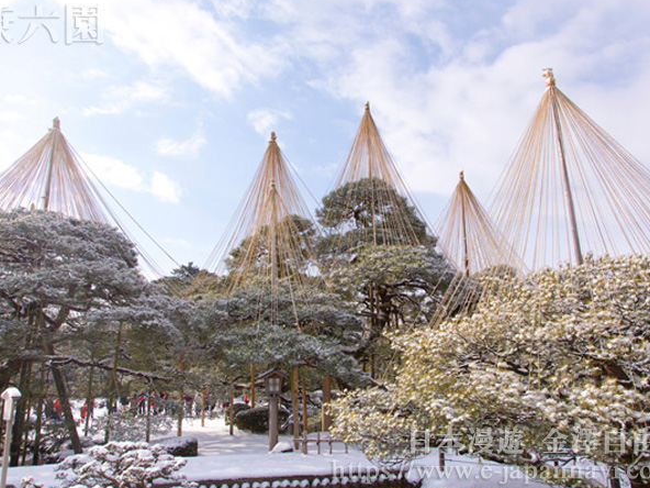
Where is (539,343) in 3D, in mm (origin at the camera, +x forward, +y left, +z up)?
(5325, -2537, -1173)

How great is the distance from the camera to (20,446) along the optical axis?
9322 mm

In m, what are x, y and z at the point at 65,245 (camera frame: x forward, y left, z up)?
(9.14, 5.18, -0.03)

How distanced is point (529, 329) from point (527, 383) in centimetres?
71

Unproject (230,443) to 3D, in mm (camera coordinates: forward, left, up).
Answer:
(12055, 2503, -5266)

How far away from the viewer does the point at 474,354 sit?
6.01 metres

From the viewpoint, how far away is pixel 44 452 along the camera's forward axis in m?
9.92

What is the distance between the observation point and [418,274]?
12.8 m

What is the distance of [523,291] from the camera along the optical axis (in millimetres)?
6020

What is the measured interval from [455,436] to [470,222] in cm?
919

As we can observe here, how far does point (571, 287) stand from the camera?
18.7 ft

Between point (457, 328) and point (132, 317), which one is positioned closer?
point (457, 328)

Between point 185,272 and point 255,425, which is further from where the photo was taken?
point 185,272

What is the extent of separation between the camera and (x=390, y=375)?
12.4 meters

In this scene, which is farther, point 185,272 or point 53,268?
point 185,272

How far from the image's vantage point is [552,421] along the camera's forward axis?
4.39 metres

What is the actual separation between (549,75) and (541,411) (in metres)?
4.77

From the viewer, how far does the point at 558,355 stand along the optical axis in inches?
217

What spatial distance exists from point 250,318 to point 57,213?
5231 millimetres

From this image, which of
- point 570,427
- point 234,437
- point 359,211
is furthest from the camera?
point 359,211

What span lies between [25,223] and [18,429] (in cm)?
408

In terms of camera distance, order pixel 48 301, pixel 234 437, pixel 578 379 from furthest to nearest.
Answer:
pixel 234 437 > pixel 48 301 > pixel 578 379

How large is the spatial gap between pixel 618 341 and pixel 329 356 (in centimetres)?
666
